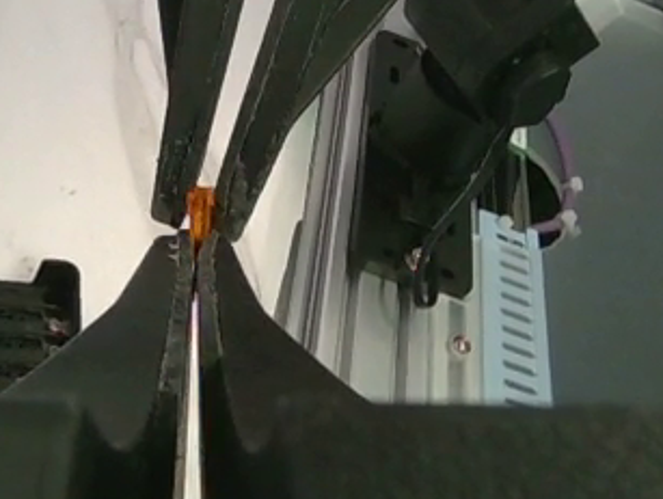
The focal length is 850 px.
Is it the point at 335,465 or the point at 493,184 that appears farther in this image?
the point at 493,184

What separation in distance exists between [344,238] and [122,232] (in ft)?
0.402

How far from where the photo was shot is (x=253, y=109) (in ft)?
0.475

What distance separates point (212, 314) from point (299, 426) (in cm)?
7.0

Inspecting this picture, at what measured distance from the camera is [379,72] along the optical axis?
54.0 cm

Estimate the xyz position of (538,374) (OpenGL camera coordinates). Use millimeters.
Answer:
(105, -63, -470)

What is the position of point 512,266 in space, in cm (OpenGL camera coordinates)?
(10.0, -0.8, -50.3)

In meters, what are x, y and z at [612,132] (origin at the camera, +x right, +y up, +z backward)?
(0.197, 0.084, -0.631)

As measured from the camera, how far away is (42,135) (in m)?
0.420

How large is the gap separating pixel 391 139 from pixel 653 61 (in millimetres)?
315

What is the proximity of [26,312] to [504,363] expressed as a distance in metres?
0.247

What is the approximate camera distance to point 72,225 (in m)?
0.400

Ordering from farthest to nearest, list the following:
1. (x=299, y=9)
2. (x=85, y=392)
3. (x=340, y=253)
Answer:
1. (x=340, y=253)
2. (x=299, y=9)
3. (x=85, y=392)

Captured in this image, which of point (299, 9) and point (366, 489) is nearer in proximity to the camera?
point (366, 489)

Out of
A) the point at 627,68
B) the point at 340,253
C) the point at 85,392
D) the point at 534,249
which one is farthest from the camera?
the point at 627,68

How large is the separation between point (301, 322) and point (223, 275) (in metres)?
0.308

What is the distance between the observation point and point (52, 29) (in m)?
0.463

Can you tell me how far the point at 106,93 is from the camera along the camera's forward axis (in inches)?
17.85

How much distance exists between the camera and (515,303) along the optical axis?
1.604ft

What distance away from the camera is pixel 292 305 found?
0.432m

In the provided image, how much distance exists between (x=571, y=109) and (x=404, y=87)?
0.177 m

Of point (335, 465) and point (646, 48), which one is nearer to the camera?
point (335, 465)

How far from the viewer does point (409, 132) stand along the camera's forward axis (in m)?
0.498
